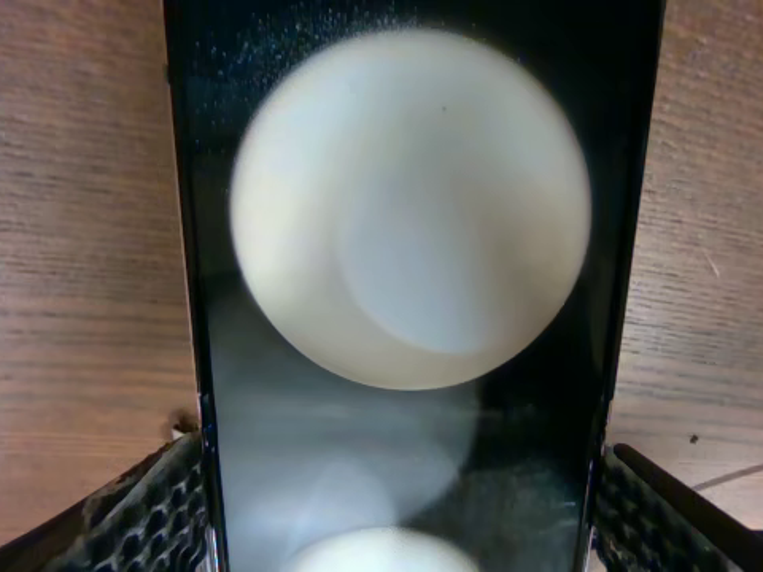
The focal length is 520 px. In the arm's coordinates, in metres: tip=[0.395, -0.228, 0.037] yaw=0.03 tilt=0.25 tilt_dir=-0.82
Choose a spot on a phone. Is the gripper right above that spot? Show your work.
Phone: at (460, 463)
Going straight down, the gripper lands at: (407, 469)
Offset right in the picture: about 0.008 m
Offset up in the picture: about 0.009 m
Picture right, in the arm's axes = (cos(yaw), sin(yaw)) = (cos(0.03), sin(0.03)) = (1.000, 0.030)
Picture up, in the arm's axes = (-sin(yaw), cos(yaw)) = (-0.030, 1.000)
Move = offset right * picture right + offset up * picture up = 0.008 * (1.000, 0.030) + 0.009 * (-0.030, 1.000) = (0.008, 0.009) m
Target = tip + move = (0.395, -0.228) + (0.008, 0.009) = (0.403, -0.219) m
Length of the move = sqrt(0.008^2 + 0.009^2) = 0.012 m
Lined up (within 0.02 m)? 0.012 < 0.02, so yes
